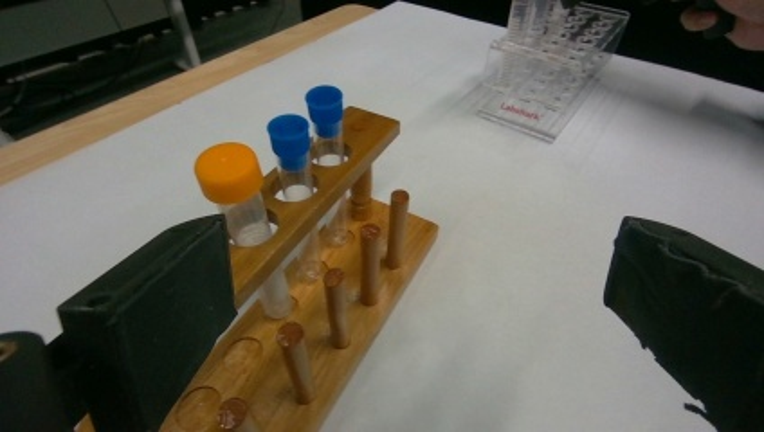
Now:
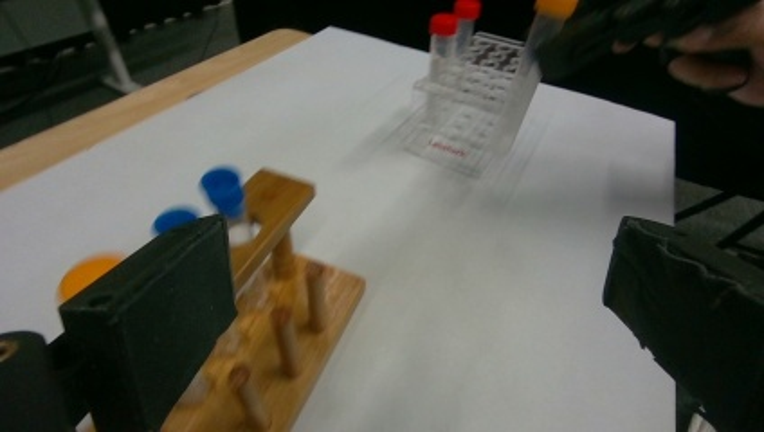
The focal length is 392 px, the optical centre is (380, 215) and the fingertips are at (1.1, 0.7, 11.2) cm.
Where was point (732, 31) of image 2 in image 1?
out of view
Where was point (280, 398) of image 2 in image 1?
[359, 321]
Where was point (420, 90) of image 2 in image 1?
[498, 50]
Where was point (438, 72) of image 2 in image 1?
[517, 33]
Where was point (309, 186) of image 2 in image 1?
[395, 122]
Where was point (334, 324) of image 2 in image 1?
[408, 263]
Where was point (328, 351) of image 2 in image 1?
[403, 287]
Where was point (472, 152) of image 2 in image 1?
[547, 115]
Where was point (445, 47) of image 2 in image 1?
[525, 11]
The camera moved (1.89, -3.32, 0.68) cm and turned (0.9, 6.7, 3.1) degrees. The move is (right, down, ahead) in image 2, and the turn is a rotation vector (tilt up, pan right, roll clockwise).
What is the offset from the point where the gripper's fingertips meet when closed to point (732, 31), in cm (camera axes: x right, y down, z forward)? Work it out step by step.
In image 1: out of view, so can't triangulate
Depth by eye ~ 20.6 cm
Right of the camera ~ 18.6 cm
Down from the camera ~ -9.8 cm
From the fingertips = (right, down, depth) - fingertips = (18.6, -9.8, 20.6) - (1.1, 0.7, 11.2) = (17.5, -10.5, 9.4) cm
Between the fingers? no
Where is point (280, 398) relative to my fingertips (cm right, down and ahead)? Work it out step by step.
In image 1: (359, 321)
Lens distortion: small
With the camera's turn undone = (359, 321) rotated by (-0.9, -6.7, -3.1) degrees = (318, 331)
Shift in y = 331 - 398 = -67 px
Pixels from centre = 331 - 215 = 116 px
Depth = (focal length * move down - pixels from centre * move ahead) / shift = (392 * (-3.32) - 116 * 0.68) / (-67) = (-1301.44 - 78.88) / (-67) = -1380.32 / (-67) = 20.6 cm
Right of the camera = (x - centre x) * depth / focal length = (280 - 380) * 20.6 / 392 = -5.3 cm
Down from the camera = (y - centre y) * depth / focal length = (398 - 215) * 20.6 / 392 = 9.6 cm
From the fingertips = (right, down, depth) - fingertips = (-5.3, 9.6, 20.6) - (1.1, 0.7, 11.2) = (-6.4, 8.9, 9.4) cm
Between the fingers? no
